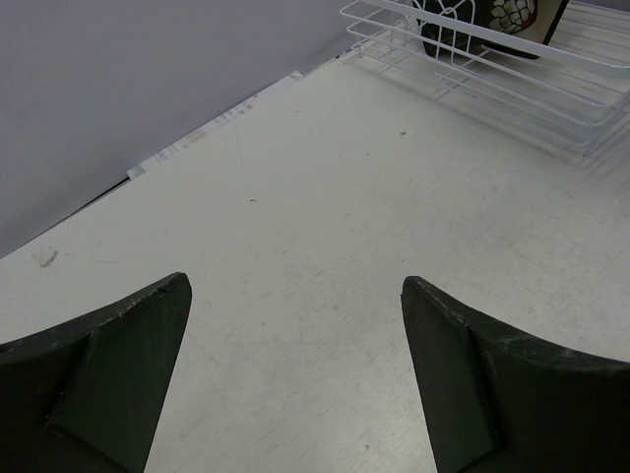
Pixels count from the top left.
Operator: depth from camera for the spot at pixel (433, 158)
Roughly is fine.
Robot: 45 centimeters
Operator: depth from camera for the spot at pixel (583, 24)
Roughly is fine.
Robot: 56 centimeters
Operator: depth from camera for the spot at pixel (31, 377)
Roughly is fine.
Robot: 7 centimeters
